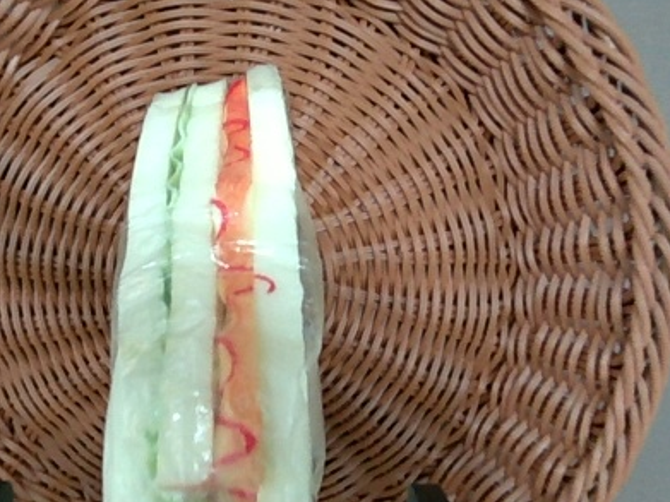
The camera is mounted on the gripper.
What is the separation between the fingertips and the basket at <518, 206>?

Around 15.4 centimetres.

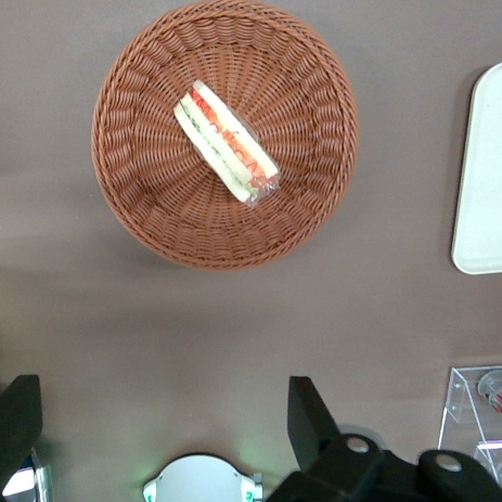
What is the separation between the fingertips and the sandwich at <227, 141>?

Around 30.7 centimetres.

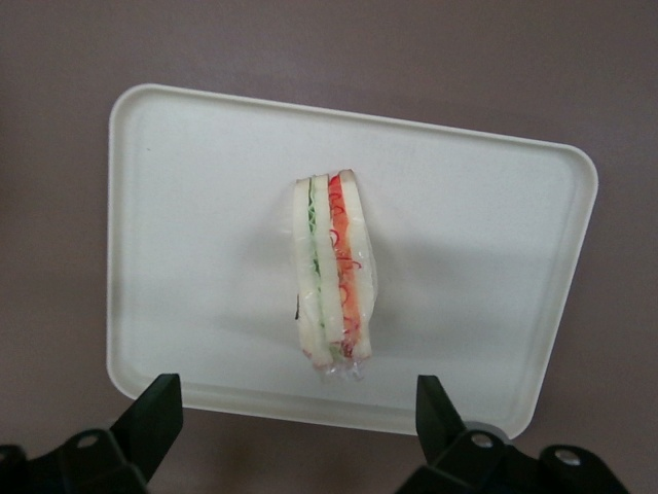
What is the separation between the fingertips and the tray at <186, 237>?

Around 20.7 centimetres.

